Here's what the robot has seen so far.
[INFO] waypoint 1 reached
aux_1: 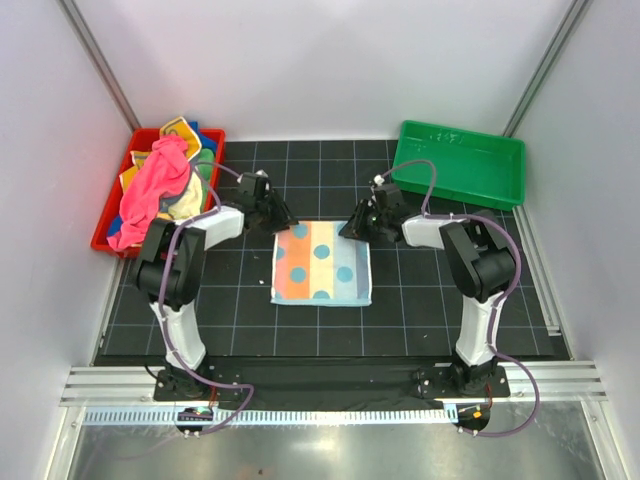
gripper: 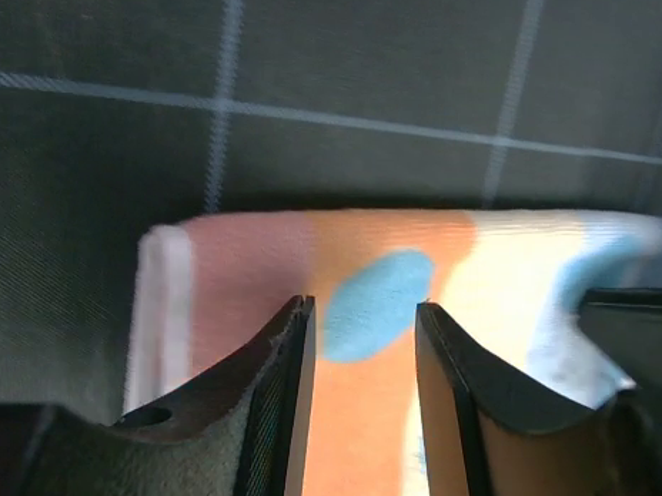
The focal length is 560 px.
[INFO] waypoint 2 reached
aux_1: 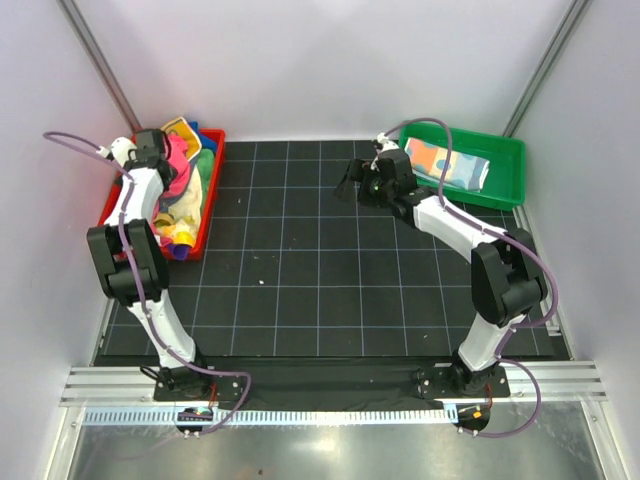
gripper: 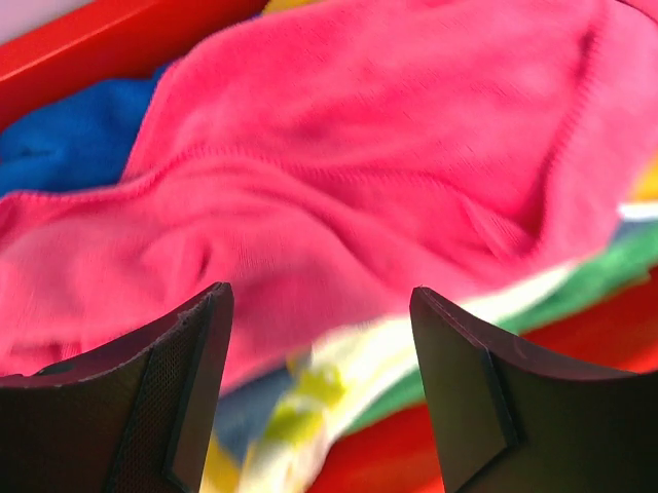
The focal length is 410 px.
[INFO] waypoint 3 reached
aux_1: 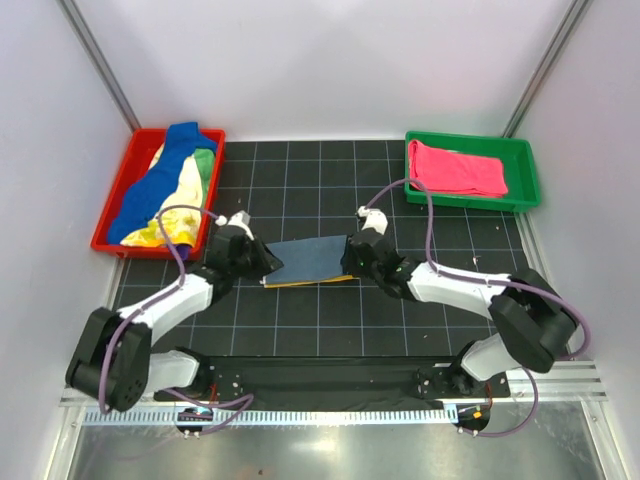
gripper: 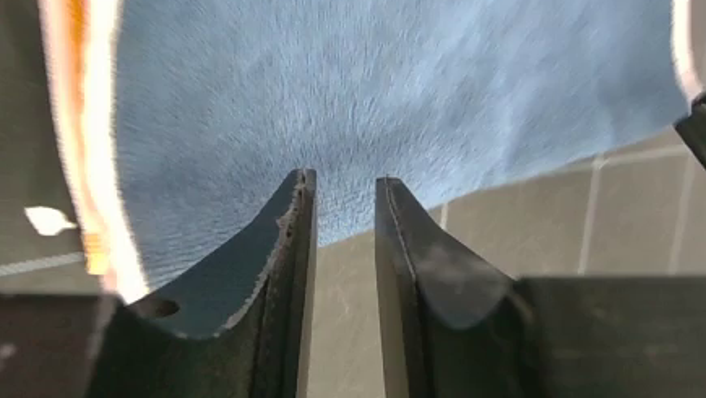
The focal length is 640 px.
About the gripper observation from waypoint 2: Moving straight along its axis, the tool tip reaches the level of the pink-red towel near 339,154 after 9 cm.
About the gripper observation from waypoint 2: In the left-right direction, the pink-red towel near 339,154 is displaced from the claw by 1 cm right.
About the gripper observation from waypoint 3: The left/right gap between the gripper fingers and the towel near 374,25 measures 1 cm right.
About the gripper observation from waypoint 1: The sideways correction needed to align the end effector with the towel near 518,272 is 6 cm right.
